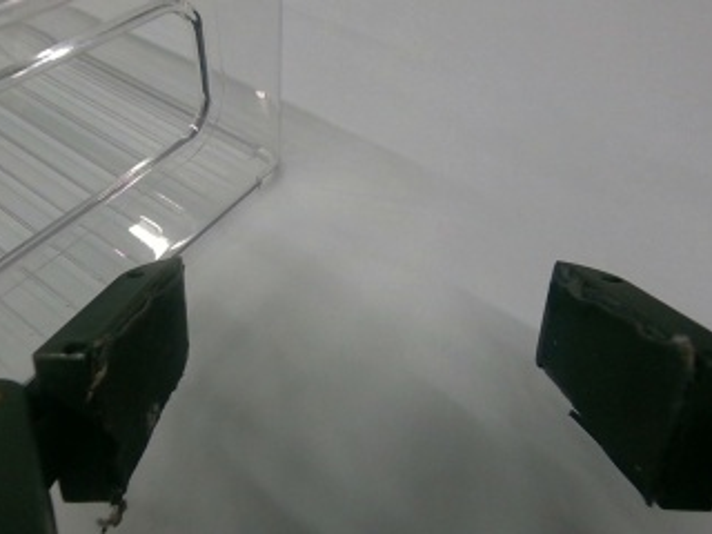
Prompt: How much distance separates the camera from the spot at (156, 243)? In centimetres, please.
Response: 15.2 centimetres.

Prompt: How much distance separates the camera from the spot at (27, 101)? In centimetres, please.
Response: 18.4 centimetres.

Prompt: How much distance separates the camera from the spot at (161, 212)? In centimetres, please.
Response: 15.9 centimetres.

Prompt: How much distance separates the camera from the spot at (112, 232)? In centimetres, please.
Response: 15.3 centimetres.

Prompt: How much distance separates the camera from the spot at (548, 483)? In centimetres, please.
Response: 11.9 centimetres.

